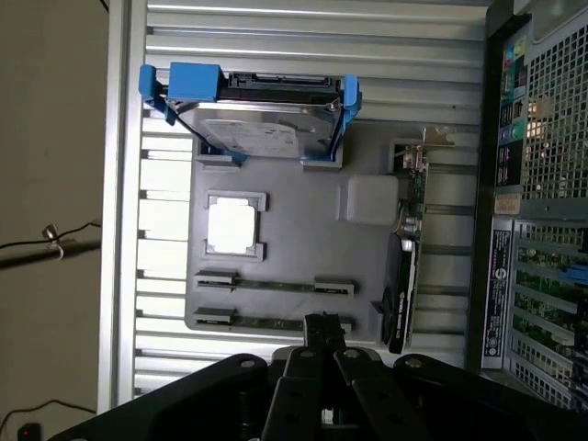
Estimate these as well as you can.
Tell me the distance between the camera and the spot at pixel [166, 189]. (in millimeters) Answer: 353 mm
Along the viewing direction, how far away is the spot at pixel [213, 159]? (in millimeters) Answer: 306 mm
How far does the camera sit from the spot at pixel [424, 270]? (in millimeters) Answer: 351 mm
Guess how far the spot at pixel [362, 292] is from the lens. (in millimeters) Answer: 342 mm
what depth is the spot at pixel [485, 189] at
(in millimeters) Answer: 329 mm
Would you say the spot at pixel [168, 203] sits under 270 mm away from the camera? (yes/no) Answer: no
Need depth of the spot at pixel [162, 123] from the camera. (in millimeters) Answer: 353 mm
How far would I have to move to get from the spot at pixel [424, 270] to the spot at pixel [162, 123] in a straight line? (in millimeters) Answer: 294 mm
